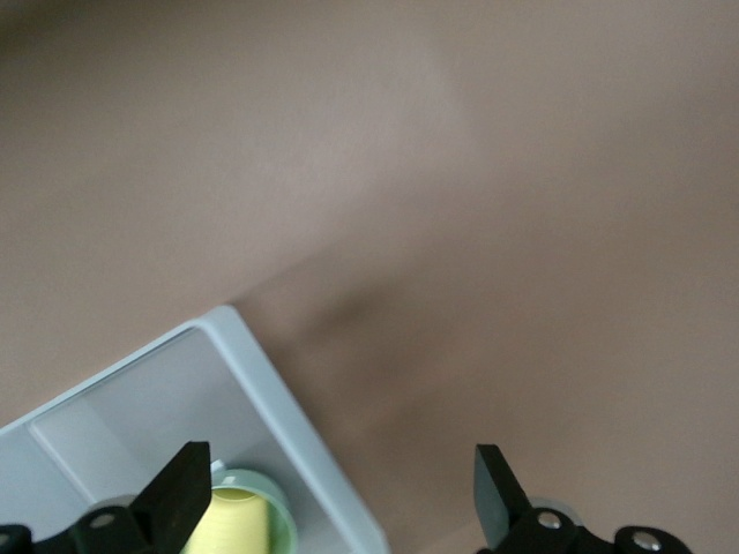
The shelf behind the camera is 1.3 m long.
Question: From the camera, how far is the cup @ x=229, y=526? (in m)
Answer: 0.411

Question: What's the distance from my viewpoint to the point at x=141, y=181? (in m)
Answer: 0.392

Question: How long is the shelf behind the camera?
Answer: The shelf is 1.3 m long.

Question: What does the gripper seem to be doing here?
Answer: Picking up or placing a cup

Question: Compute the depth of the point at x=94, y=403 in camera coordinates. (in m)
Answer: 0.423

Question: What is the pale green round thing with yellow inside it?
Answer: A cup

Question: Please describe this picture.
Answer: Two black gripper fingers are seen above a plain tan surface, with a pale grey-blue bin at the lower left holding a light green cup with yellow inside.

Question: I'd like to know which is nearer the camera: the point at x=111, y=416 or the point at x=281, y=427.
Answer: point at x=281, y=427

